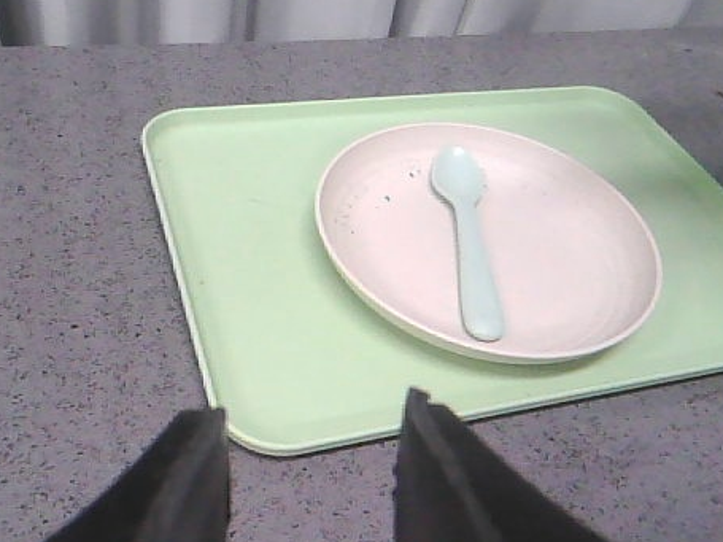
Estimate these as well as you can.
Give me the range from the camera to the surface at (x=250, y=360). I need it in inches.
The camera is 15.3 in from the surface at (x=250, y=360).
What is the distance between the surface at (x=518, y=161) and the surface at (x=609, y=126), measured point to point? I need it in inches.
Roughly 5.0 in.
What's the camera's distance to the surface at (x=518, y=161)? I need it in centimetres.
Estimated at 52.3 cm.
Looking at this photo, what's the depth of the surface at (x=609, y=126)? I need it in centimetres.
It's roughly 60.9 cm from the lens.
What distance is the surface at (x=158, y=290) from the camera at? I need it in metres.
About 0.413 m.
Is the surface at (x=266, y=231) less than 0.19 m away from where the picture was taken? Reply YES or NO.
NO.
